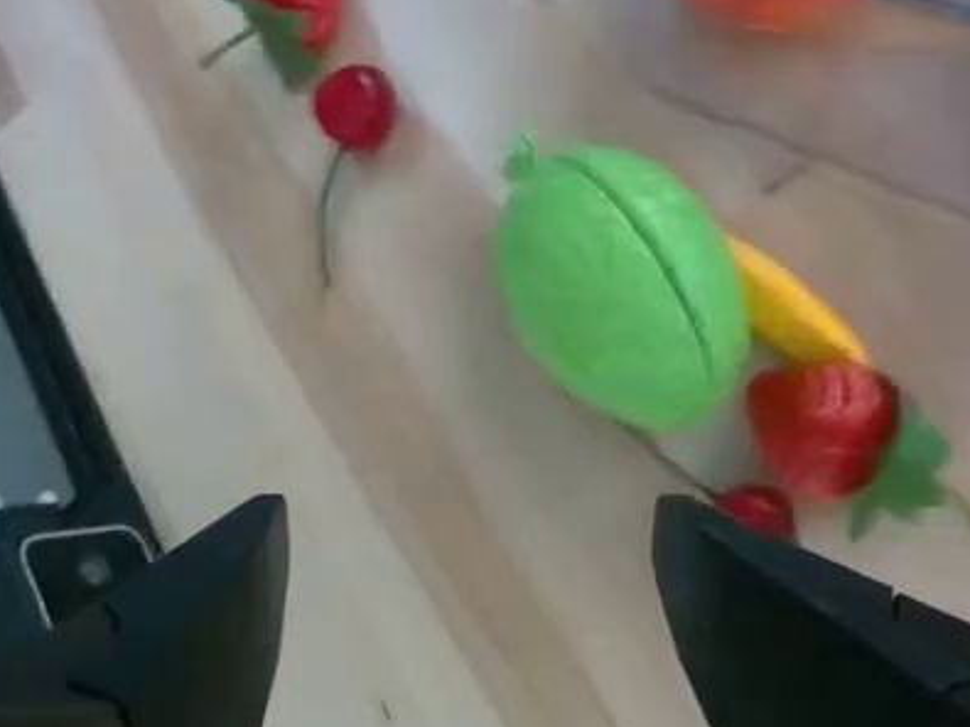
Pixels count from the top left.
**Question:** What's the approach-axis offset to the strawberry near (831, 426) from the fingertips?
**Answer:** 5.5 cm.

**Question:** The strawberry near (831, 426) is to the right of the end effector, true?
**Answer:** Yes.

